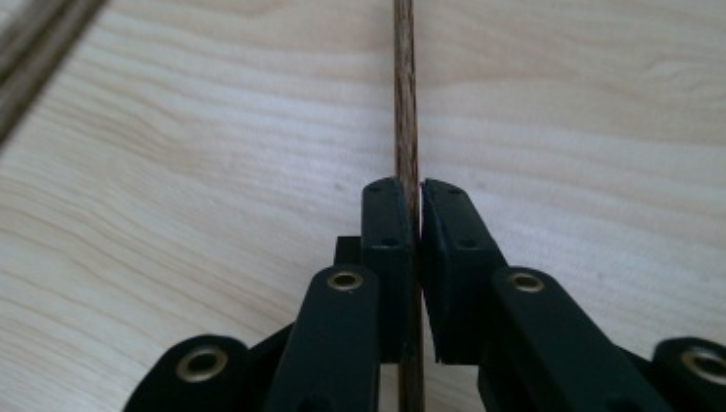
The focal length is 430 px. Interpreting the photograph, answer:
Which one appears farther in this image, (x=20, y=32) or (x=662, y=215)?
(x=20, y=32)

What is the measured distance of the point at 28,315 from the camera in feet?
0.424

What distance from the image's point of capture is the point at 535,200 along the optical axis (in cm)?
14.1

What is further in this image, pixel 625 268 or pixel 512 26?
pixel 512 26

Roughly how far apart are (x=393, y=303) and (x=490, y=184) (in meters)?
0.080

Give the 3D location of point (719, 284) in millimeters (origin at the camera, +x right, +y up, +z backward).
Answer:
(112, -25, -129)

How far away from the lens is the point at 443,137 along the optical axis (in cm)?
15.1

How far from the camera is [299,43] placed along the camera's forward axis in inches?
6.60

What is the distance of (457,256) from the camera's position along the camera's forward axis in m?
0.075

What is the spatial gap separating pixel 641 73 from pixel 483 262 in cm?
13.7

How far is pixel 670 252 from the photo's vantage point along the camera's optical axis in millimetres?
133

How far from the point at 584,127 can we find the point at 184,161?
0.470 feet

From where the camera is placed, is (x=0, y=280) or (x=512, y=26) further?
(x=512, y=26)

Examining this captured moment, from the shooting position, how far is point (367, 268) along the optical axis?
0.246 feet

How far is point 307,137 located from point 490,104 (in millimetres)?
69

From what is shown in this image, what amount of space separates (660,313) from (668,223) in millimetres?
31

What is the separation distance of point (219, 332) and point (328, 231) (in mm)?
44

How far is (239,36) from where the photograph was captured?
0.557ft

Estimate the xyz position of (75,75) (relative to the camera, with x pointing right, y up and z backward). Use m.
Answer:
(-0.110, 0.050, -0.163)

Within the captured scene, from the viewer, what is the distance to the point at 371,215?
86 millimetres

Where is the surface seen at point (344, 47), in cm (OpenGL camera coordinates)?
(-0.7, 6.2, -16.7)
